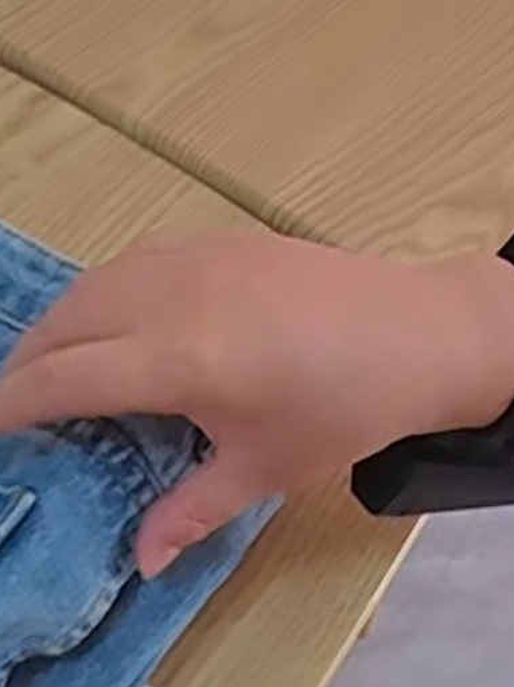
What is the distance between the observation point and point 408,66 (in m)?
0.548

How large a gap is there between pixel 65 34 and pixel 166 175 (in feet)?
0.396

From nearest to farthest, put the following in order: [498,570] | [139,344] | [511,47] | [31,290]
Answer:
[139,344]
[31,290]
[511,47]
[498,570]

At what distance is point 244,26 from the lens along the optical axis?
1.809 ft

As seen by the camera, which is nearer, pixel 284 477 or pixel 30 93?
pixel 284 477

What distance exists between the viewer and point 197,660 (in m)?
0.356

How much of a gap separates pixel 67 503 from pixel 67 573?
0.021m

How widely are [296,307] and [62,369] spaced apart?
0.224ft

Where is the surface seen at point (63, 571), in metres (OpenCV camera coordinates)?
(-0.058, 0.068, 0.275)

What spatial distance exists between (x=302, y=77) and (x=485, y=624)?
80.6 centimetres

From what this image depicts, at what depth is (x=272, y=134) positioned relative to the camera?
1.659ft

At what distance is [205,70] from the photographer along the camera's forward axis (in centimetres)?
52.8

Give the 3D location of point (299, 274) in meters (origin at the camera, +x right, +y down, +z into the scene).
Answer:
(0.012, -0.020, 0.265)

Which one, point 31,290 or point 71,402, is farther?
point 31,290

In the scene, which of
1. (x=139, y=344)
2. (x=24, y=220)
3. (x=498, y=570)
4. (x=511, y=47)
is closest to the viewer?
(x=139, y=344)

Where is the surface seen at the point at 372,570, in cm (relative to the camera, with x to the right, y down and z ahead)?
(4.6, 9.2, 38.1)

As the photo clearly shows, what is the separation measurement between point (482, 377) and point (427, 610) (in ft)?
3.006

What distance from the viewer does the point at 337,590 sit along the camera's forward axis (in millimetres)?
374

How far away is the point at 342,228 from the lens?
1.540 ft

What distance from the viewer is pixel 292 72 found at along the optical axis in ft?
1.754

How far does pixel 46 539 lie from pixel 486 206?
314mm

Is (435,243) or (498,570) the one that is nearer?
(435,243)

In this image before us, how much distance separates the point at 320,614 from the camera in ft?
1.208
